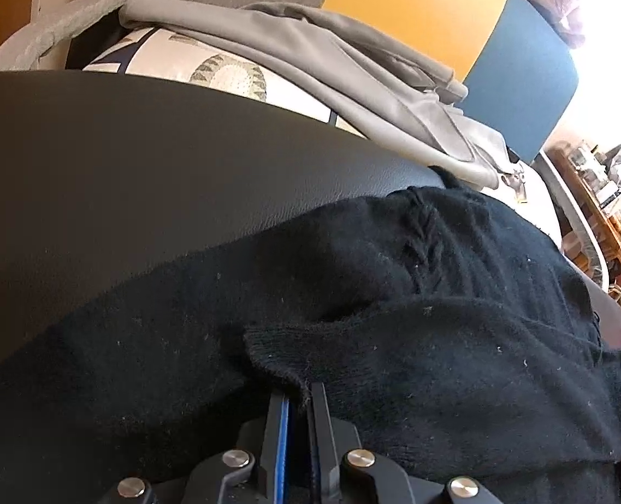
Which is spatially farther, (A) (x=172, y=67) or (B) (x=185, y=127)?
(A) (x=172, y=67)

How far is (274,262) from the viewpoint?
0.505ft

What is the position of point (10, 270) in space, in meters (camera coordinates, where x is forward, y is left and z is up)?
(0.107, 0.135, -0.002)

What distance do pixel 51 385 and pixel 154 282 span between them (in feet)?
0.203

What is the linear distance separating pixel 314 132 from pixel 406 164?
0.302 feet

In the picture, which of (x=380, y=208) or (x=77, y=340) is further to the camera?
(x=380, y=208)

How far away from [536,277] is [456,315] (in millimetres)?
166

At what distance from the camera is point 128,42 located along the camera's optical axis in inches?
15.97

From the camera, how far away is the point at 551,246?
33.8 centimetres

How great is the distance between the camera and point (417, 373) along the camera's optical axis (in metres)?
0.136

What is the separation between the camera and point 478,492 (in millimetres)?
55

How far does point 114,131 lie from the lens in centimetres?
17.9

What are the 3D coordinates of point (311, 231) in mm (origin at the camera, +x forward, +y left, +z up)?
(164, -1, 10)

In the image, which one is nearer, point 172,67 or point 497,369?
point 497,369

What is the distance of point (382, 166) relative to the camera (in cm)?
27.3

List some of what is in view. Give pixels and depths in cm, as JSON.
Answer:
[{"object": "dark desk", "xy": [85, 168], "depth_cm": 15.5}]

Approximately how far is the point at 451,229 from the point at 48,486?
264 millimetres

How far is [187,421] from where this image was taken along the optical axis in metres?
0.102
